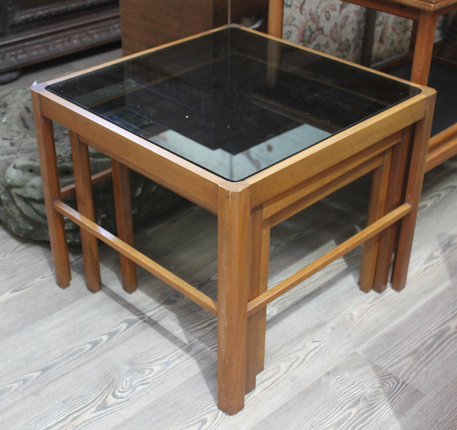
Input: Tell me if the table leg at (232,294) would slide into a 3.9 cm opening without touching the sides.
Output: No
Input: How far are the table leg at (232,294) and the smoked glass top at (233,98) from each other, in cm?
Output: 40.1 cm
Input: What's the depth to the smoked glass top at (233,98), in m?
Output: 1.715 m
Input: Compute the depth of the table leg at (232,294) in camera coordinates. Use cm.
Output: 154.2 cm
